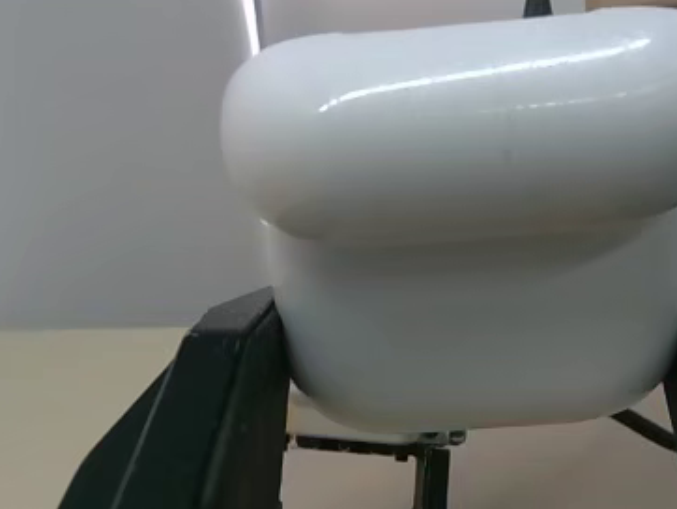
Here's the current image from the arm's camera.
(1) The spot at pixel (369, 305) is less than 6 inches from camera, true? Reply YES or NO.
Solution: YES.
(2) From the camera's point of view, how much farther is the spot at pixel (260, 322) than the spot at pixel (657, 49)?
Solution: 0.9 inches.
(3) Compute the norm of the vector from the spot at pixel (657, 49) to the spot at pixel (490, 399).
Solution: 1.7 inches.
